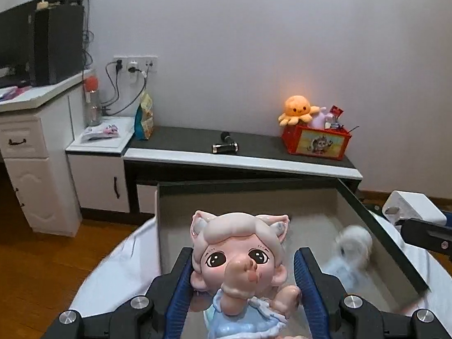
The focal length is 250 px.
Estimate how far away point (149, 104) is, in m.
1.154
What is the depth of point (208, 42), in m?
1.118
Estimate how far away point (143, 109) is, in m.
1.099
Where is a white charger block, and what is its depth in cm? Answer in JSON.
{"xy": [401, 204], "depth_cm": 17.0}
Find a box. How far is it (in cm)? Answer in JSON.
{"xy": [301, 139], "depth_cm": 124.9}
